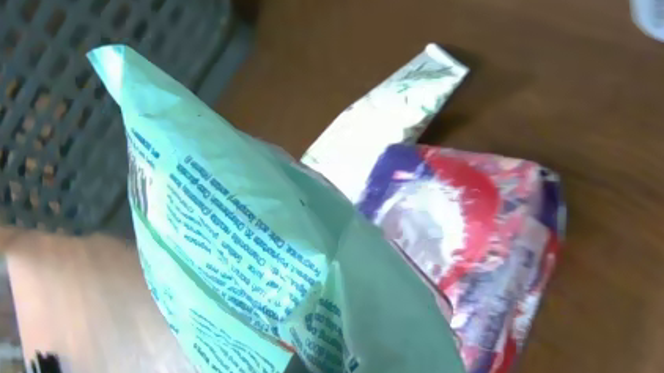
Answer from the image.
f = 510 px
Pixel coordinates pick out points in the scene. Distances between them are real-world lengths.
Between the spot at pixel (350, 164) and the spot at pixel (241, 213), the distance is 310 mm.
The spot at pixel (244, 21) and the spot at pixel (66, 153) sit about 262 mm from each other.
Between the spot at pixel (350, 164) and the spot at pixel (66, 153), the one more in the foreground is the spot at pixel (350, 164).
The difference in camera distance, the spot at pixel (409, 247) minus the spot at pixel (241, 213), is 202 mm.
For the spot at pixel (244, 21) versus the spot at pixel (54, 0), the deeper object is the spot at pixel (244, 21).
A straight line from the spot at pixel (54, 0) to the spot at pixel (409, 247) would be 408 mm long.
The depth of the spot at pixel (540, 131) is 343 mm.
